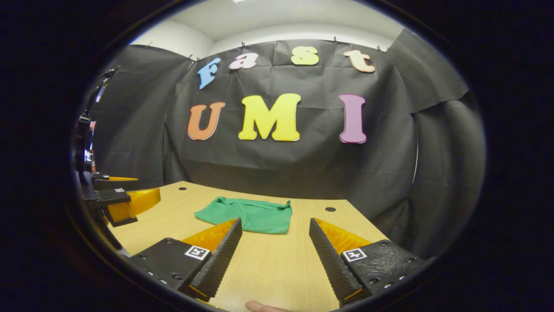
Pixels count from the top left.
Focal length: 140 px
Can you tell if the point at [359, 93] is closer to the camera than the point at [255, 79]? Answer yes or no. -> Yes
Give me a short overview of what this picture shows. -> A fisheye view looks over a light wooden table with a piece of green fabric lying on it, and black and orange gripper fingers reach in from the bottom. Behind the table, black cloth covers the wall, with colourful letters spelling "Fast UMI". Part of another black and orange device is visible at the left, and fingertips show at the bottom edge.
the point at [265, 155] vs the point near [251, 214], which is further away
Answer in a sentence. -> The farther one is the point at [265, 155].
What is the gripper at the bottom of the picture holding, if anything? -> Nothing; its jaws are open.
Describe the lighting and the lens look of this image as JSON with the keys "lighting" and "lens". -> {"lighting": "bright indoor light", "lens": "fisheye, with a dark border around a rounded view"}
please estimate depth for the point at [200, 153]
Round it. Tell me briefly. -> Depth: 80 centimeters.
